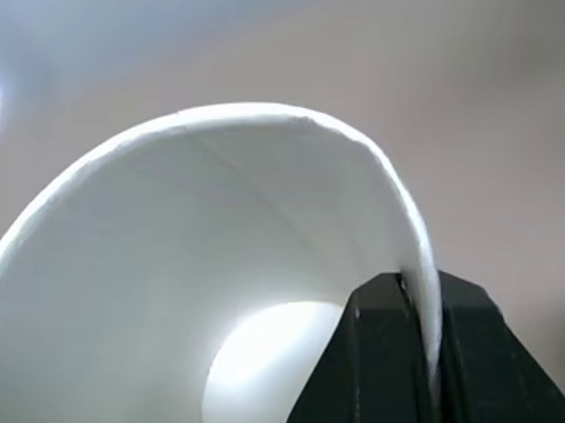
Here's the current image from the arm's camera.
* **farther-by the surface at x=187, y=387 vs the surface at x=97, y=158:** 5.1 cm.
